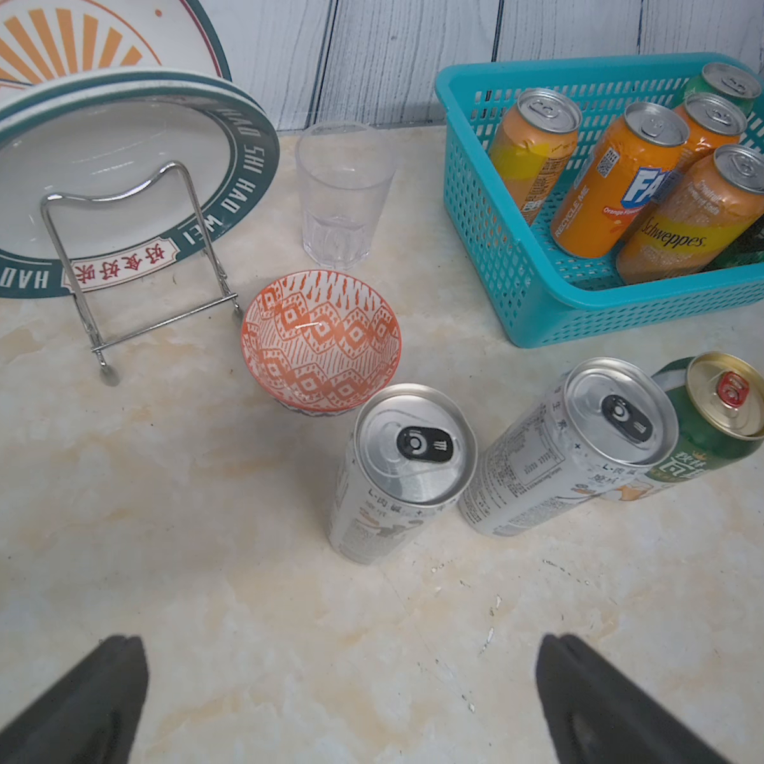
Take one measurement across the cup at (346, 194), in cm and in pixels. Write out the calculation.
Real size ≈ 7.1 cm
Endpoints: (300, 199), (388, 191)
Apparent size = √((388 - 300)² + (199 - 191)²) = 88 px
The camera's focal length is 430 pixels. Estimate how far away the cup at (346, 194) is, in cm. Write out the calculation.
Depth = focal length × real size / apparent size = 430 × 7.1 / 88 = 34.7 cm
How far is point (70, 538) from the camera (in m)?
0.283
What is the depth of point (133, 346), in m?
0.348
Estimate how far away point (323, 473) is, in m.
0.319
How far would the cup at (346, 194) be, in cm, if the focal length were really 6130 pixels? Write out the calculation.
Depth = focal length × real size / apparent size = 6130 × 7.1 / 88 = 494.6 cm
